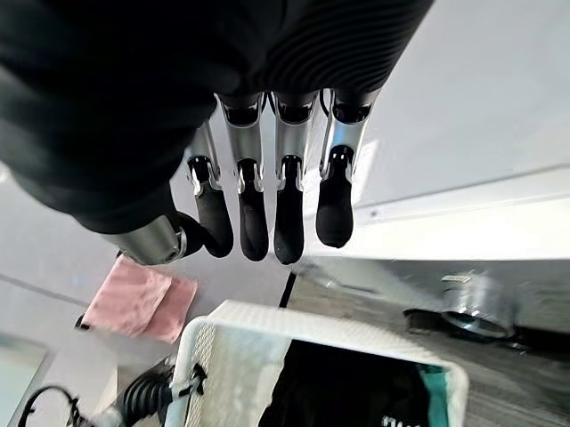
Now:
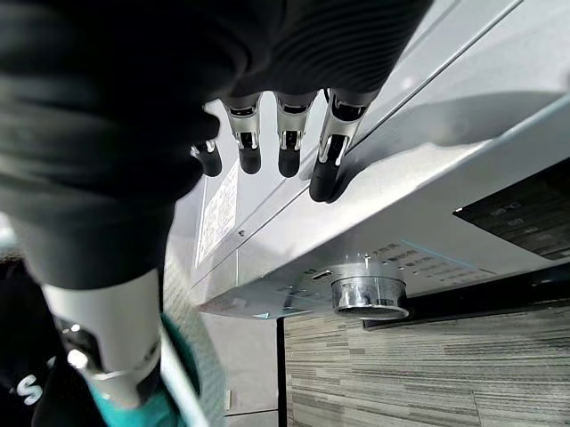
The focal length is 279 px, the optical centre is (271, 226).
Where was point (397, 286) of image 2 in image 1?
[520, 307]
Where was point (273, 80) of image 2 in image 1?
on the gripper
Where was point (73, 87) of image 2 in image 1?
on the gripper
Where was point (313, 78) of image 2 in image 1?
on the gripper
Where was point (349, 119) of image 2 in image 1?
on the gripper
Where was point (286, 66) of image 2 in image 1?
on the gripper
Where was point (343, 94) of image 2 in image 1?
on the gripper
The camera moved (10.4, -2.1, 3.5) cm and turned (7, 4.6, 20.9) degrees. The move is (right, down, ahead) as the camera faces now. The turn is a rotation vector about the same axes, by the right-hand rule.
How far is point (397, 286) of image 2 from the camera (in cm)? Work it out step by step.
Same point in image 1: (520, 307)
Lens distortion: small
With the camera's turn undone = (520, 307) rotated by (-7, -4.6, -20.9) degrees = (505, 250)
Parallax in x = 505 − 397 = 108 px
Pixels from centre = 505 − 271 = 234 px
Depth = (focal length × move right − pixels from centre × move ahead) / parallax = (279 × 10.4 − 234 × 3.5) / 108 = (2901.6 − 819) / 108 = 2082.6 / 108 = 19.3 cm
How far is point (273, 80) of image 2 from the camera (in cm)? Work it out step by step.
Same point in image 1: it moves with the camera, so can't triangulate
Depth ≈ 8.3 cm
